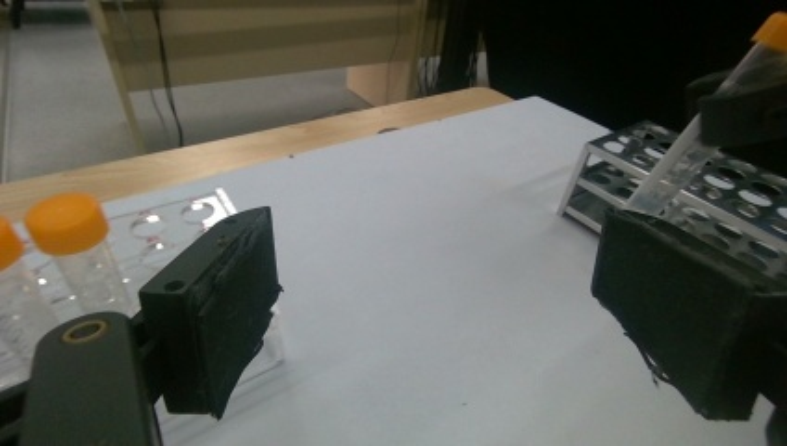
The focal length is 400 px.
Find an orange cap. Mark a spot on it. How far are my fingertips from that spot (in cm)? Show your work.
Where the fingertips would meet: pixel (427, 249), depth ~ 11.4 cm
Orange cap: pixel (67, 225), depth ~ 12.9 cm
Forward = object depth - fingertip depth = 12.9 - 11.4 = 1.5 cm
Right of the fingertips ~ -11.5 cm
Down from the fingertips ~ -0.7 cm
Straight-line distance = sqrt(forward**2 + right**2 + down**2) = sqrt(1.5**2 + (-11.5)**2 + (-0.7)**2) = 11.6 cm
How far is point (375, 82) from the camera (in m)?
2.028
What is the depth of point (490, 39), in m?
1.423
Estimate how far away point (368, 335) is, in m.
0.249
